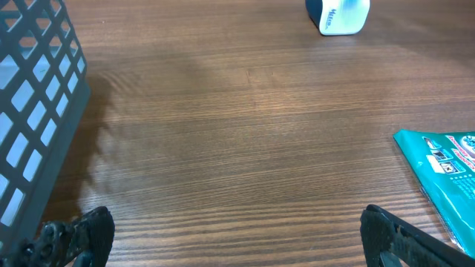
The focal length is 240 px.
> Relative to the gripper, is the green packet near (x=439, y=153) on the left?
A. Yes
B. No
B.
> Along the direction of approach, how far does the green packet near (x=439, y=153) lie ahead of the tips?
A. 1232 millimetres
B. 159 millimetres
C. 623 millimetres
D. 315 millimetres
B.
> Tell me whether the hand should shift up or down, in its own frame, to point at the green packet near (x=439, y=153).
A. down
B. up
A.
